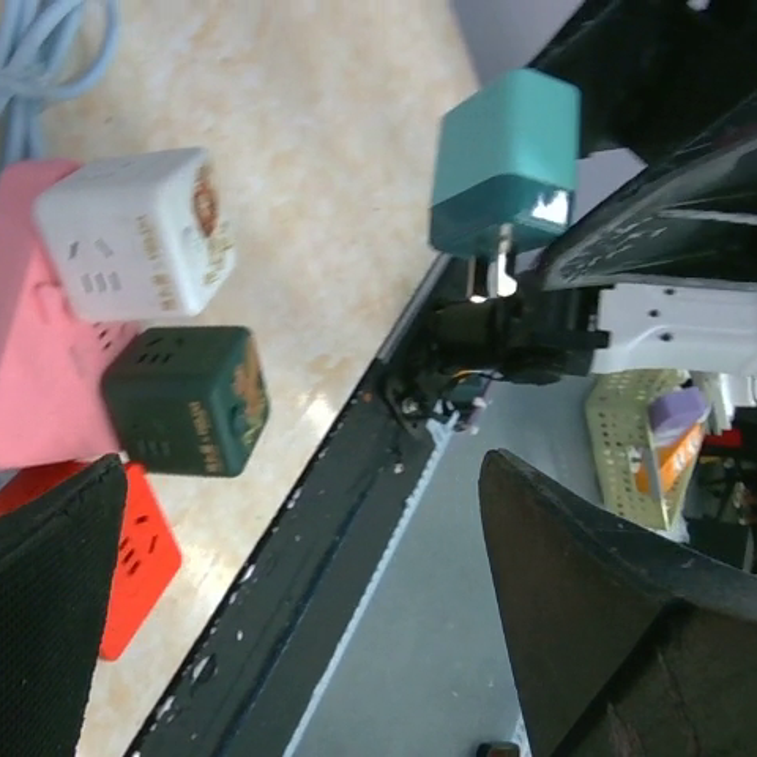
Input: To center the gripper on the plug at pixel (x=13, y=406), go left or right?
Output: Left.
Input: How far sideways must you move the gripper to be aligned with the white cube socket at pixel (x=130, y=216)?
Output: 2.6 in to the left.
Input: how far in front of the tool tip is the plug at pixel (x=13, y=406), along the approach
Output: Approximately 3.0 in.
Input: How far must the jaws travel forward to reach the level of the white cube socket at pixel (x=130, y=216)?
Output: Approximately 5.0 in.
